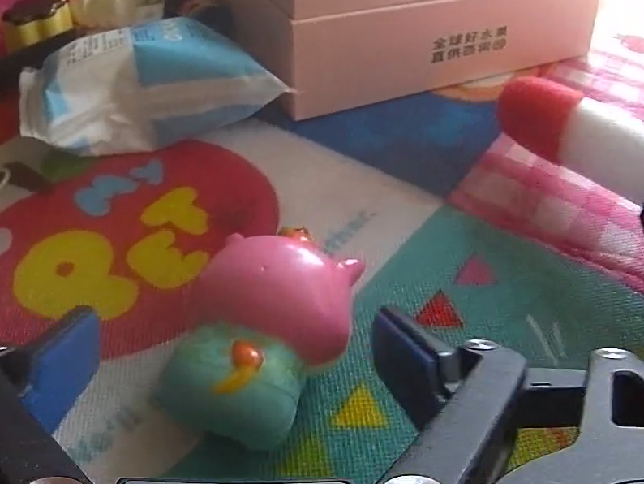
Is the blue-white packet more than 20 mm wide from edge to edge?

yes

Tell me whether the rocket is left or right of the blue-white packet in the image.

right

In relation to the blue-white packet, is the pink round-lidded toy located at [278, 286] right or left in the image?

right

